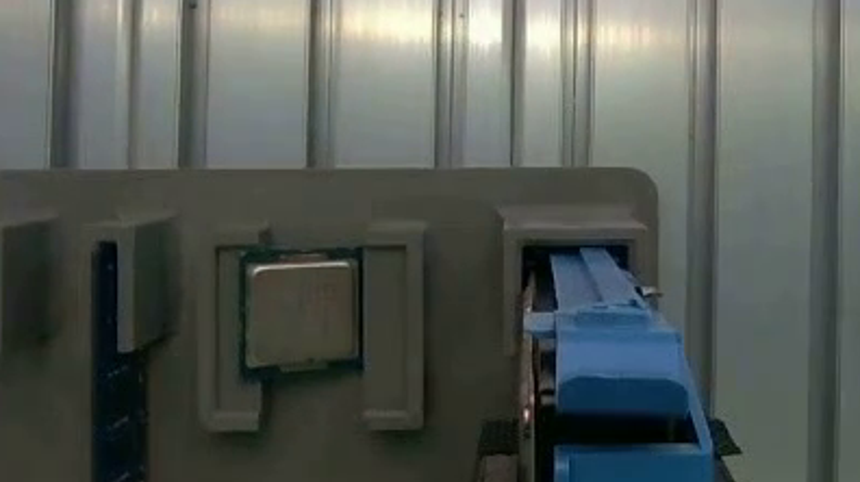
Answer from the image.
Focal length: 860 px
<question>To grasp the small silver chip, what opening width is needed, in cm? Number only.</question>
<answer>3.1</answer>
